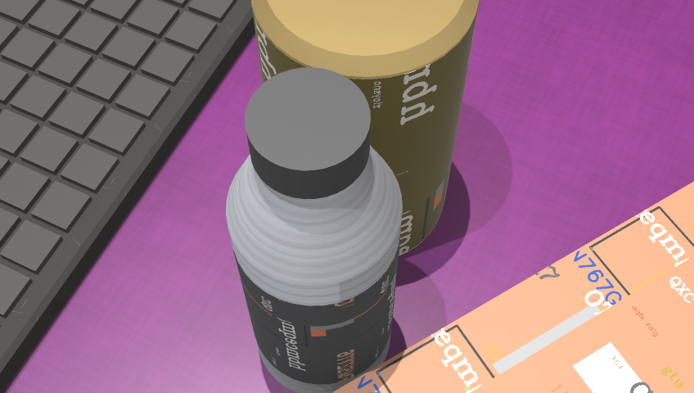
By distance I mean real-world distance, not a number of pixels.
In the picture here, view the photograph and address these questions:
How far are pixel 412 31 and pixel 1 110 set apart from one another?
0.653ft

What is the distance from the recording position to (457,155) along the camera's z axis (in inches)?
14.66

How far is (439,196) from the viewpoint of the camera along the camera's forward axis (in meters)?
0.33

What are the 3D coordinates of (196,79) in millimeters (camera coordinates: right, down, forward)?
(-62, -49, 376)

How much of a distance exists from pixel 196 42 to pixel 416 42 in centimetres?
16.0

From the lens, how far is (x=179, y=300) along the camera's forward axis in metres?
0.34

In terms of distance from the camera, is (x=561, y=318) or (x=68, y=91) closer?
(x=561, y=318)

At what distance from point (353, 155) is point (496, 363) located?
0.413ft

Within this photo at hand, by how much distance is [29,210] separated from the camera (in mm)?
344

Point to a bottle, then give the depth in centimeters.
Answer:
(315, 231), 22.9 centimeters

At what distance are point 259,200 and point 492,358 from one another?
0.12m

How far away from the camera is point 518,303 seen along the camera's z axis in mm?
318

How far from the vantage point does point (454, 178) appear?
36.7 cm

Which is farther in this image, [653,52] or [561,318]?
[653,52]

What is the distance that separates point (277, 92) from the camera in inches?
8.65

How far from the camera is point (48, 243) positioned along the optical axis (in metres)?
0.33

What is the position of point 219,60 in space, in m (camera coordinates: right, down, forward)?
(-0.054, -0.057, 0.383)

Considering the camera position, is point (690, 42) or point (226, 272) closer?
point (226, 272)
